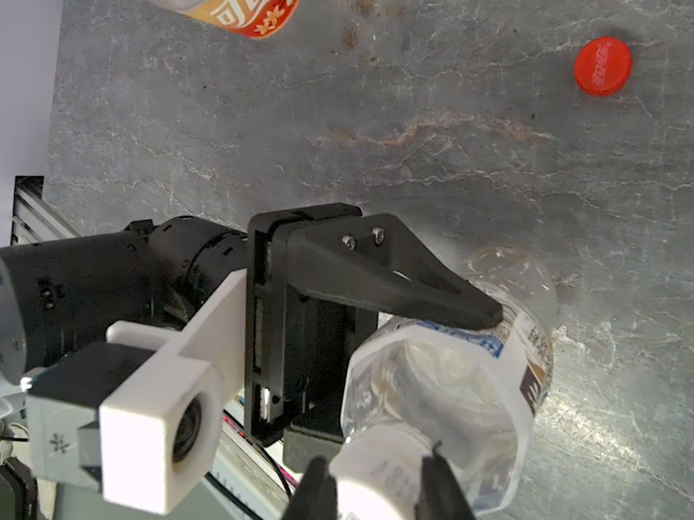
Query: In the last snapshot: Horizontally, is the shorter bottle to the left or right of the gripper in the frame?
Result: Right
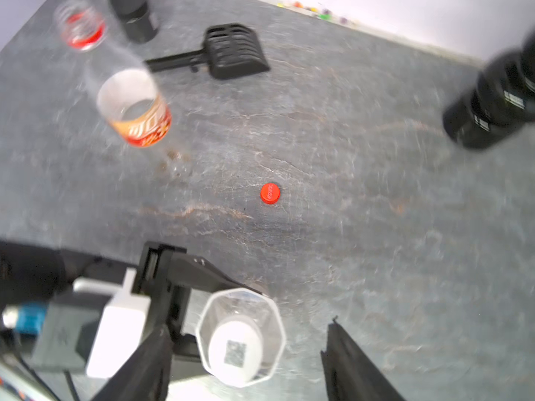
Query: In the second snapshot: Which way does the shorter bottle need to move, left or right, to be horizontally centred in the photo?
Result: Right
